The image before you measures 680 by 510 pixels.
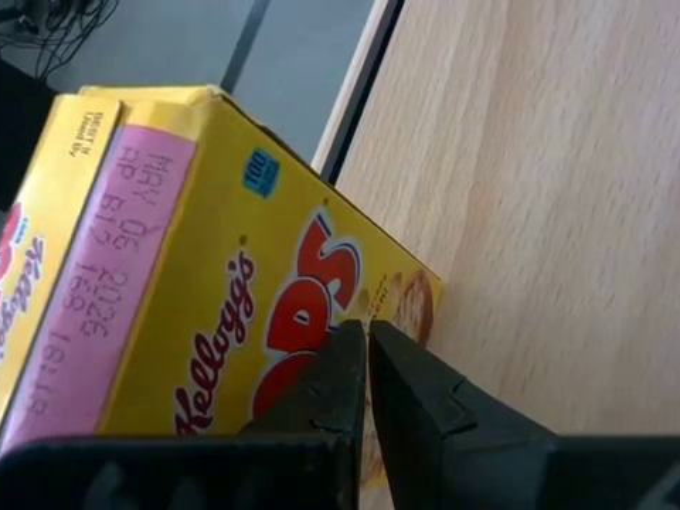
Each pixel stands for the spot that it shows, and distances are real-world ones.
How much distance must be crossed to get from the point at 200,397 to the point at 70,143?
0.043 m

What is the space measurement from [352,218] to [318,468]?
0.071 m

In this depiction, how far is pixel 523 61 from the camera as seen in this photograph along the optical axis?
0.566ft

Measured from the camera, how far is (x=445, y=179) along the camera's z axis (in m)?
0.175

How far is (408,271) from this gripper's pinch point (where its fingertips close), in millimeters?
32

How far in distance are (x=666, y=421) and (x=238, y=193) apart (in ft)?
0.433

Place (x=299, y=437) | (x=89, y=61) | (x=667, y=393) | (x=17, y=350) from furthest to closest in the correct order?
(x=89, y=61) > (x=667, y=393) > (x=17, y=350) > (x=299, y=437)

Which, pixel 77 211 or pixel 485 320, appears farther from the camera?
pixel 485 320

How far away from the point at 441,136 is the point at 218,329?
13.5 centimetres

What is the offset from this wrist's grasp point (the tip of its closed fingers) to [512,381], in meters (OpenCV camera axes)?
(0.048, 0.020, 0.037)

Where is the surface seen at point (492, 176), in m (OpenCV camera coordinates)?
(0.055, -0.028, 0.167)

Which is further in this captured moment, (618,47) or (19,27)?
(19,27)

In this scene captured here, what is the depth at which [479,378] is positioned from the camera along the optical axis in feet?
0.497

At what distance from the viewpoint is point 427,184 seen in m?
0.177

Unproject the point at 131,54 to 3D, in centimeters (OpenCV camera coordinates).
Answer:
(-86.7, -83.1, 186.5)

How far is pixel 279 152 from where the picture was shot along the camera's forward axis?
0.078m

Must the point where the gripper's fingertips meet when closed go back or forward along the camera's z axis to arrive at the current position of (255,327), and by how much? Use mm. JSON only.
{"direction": "back", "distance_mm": 30}

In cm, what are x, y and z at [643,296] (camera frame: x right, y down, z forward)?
(9.0, 1.2, 13.8)

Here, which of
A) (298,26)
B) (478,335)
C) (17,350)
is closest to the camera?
(17,350)

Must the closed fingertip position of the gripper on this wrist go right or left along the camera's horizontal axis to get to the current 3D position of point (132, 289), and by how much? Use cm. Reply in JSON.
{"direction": "left", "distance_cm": 3.4}

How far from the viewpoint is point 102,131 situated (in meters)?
0.064

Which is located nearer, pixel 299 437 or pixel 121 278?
pixel 299 437

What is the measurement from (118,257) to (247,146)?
0.025 m

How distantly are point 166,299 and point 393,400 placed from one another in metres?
0.042

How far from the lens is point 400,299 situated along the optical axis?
0.435 feet

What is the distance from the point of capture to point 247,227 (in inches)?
2.91

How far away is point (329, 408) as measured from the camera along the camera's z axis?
2.53 inches
